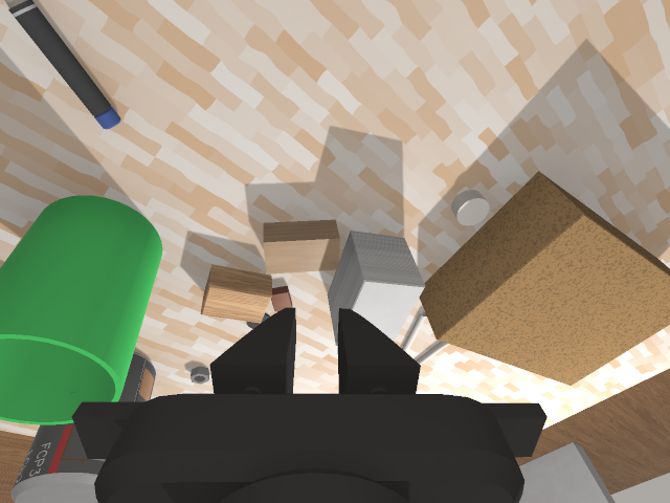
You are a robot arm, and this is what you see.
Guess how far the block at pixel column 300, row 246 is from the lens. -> The range from the camera to the block at pixel column 300, row 246 is 27.3 cm.
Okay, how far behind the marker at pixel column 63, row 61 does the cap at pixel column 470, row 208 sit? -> Compared with the marker at pixel column 63, row 61, the cap at pixel column 470, row 208 is farther from the lens by 9.3 cm.
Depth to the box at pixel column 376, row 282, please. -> From the lens, the box at pixel column 376, row 282 is about 26.0 cm away.
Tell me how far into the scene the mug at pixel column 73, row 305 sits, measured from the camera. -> Looking through the camera, the mug at pixel column 73, row 305 is about 19.1 cm away.
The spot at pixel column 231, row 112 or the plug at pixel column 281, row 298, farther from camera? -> When the spot at pixel column 231, row 112 and the plug at pixel column 281, row 298 are compared by camera distance, the farther is the plug at pixel column 281, row 298.
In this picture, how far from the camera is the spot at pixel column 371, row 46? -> From the viewpoint of this photo, the spot at pixel column 371, row 46 is 21.7 cm away.
